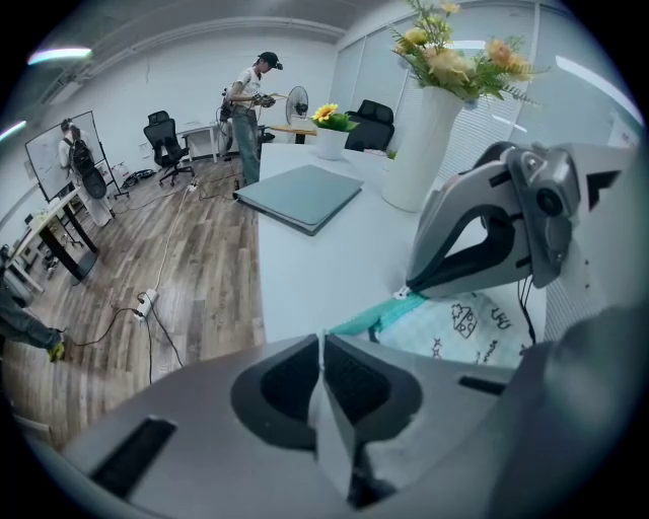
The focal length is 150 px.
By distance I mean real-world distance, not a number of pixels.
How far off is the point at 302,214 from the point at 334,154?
0.392m

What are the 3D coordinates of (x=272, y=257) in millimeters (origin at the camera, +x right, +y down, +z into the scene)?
(-51, 0, 148)

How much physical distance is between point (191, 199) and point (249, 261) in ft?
4.411

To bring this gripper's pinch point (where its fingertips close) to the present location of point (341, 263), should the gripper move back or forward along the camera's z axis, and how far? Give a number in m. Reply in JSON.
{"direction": "forward", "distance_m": 0.050}

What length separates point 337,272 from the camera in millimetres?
151

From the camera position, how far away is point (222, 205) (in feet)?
4.664

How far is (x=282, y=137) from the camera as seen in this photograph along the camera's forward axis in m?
2.589

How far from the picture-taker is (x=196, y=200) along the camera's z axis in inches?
56.09

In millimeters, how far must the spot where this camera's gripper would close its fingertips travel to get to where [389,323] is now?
49

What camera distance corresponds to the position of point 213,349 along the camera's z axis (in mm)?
622

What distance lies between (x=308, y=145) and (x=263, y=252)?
68.4 cm

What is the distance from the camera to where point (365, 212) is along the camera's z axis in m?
0.245

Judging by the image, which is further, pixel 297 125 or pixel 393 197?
pixel 297 125

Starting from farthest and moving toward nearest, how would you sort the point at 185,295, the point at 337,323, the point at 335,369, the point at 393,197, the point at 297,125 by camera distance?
the point at 297,125, the point at 185,295, the point at 393,197, the point at 337,323, the point at 335,369

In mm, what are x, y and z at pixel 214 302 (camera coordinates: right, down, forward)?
(-654, 266, 785)

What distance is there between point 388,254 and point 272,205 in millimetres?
161

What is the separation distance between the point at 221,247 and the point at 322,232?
117.6 cm

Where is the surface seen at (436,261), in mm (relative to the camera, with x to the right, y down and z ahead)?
(82, 2, 97)

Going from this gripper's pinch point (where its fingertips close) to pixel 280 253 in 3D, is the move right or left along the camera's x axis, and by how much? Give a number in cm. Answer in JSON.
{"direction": "left", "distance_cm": 5.2}

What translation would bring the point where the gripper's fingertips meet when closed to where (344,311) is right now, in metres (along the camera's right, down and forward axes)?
(0.009, -0.009, 0.013)

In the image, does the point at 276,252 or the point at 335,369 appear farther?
the point at 276,252

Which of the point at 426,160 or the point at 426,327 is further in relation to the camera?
the point at 426,160

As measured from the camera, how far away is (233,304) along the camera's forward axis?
80.7 cm

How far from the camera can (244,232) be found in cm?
120.6

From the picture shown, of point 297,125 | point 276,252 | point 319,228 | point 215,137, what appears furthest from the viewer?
point 215,137

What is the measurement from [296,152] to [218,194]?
5.426ft

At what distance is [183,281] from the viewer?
2.665 ft
